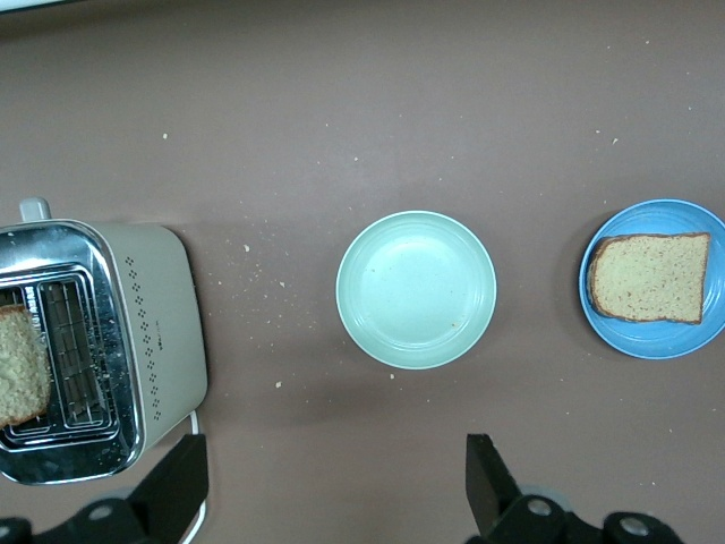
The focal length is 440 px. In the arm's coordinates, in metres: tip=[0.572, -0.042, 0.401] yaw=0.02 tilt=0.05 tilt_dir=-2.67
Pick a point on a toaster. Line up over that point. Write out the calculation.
Toaster: pixel (104, 289)
Spot straight below the gripper: (374, 289)
Gap right in the picture ~ -0.239 m
Gap up in the picture ~ 0.028 m
Picture right, in the arm's axes = (cos(yaw), sin(yaw)) = (cos(0.02), sin(0.02)) = (1.000, 0.020)
Picture up, in the arm's axes = (-sin(yaw), cos(yaw)) = (-0.020, 1.000)
Move = gap right * picture right + gap up * picture up = -0.239 * (1.000, 0.020) + 0.028 * (-0.020, 1.000) = (-0.240, 0.023) m
Target = tip + move = (0.572, -0.042) + (-0.240, 0.023) = (0.332, -0.019) m
Distance to move = sqrt((-0.240)**2 + 0.023**2) = 0.241 m
Already lined up (within 0.02 m)? 0.241 >= 0.02, so no
